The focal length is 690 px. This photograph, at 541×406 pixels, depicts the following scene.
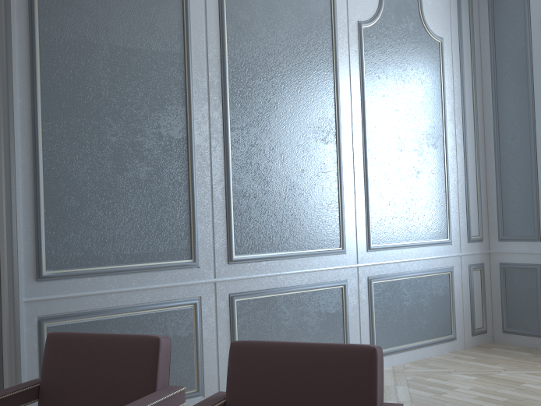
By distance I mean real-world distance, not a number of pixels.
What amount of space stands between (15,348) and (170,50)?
1597 mm

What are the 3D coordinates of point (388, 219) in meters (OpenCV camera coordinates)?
(0.76, 0.10, 4.40)

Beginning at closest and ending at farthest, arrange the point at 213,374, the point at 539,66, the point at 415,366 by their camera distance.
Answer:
the point at 213,374 < the point at 415,366 < the point at 539,66

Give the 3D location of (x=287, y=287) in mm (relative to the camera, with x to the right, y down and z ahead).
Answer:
(95, 477, 3888)

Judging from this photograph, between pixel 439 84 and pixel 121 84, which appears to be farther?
pixel 439 84

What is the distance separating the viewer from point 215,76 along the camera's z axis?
12.0ft

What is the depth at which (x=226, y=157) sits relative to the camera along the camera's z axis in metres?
3.67

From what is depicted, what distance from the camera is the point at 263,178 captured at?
12.5ft

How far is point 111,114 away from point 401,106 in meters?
2.03

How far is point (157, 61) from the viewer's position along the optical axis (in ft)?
11.3

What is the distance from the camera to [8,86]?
9.95 ft

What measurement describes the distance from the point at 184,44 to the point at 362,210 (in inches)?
59.4

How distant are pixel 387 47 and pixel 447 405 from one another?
2.26 metres

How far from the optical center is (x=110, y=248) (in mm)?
3273

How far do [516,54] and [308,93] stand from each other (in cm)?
174

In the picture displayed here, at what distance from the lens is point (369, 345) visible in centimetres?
188

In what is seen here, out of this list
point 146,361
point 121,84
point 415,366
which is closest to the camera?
point 146,361

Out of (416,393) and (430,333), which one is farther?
(430,333)

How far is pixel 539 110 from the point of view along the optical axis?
15.4 feet

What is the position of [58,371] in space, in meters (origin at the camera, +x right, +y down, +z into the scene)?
(-0.69, 0.55, 2.28)

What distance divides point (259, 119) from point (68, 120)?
108 cm

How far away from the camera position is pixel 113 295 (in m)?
3.27

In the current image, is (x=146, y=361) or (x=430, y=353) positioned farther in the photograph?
(x=430, y=353)
